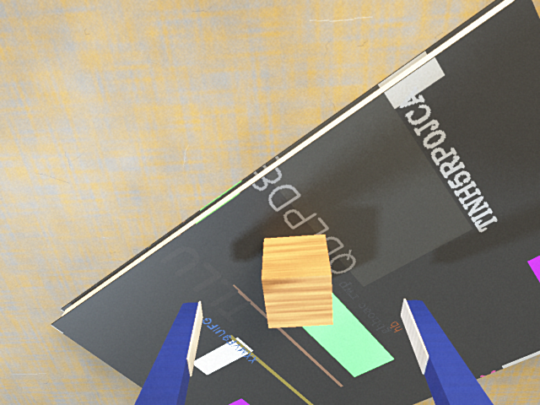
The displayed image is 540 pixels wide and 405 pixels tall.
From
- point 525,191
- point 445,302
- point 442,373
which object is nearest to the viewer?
point 442,373

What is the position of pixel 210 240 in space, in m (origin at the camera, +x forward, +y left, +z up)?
(0.160, 0.023, -0.015)

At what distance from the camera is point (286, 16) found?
0.13 meters

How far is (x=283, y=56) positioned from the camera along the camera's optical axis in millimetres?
134

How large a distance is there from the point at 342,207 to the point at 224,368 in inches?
4.07

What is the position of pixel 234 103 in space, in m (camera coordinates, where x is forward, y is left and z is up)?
(0.143, 0.012, 0.034)

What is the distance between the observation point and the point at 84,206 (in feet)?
0.54

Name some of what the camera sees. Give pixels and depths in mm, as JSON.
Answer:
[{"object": "book", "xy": [389, 224], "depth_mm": 154}, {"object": "block", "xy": [297, 282], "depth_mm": 139}]

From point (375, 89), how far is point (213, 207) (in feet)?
0.24

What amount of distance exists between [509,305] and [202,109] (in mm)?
149

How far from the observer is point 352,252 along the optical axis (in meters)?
0.16

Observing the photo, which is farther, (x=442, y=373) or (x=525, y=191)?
(x=525, y=191)

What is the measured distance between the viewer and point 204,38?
0.434ft

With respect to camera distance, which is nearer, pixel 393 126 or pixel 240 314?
pixel 393 126

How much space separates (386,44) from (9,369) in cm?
24.2

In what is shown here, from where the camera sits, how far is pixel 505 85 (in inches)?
5.00

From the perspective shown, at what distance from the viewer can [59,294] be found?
191 millimetres

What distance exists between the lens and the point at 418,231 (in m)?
0.15
